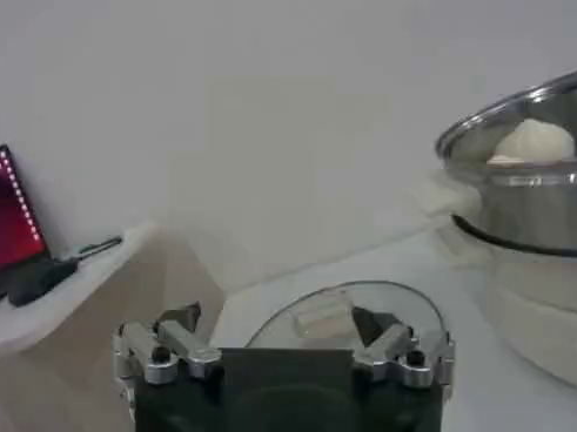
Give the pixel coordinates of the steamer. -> <555, 200>
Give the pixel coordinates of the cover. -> <336, 315>
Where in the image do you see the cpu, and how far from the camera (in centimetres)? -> I can't see the cpu here.
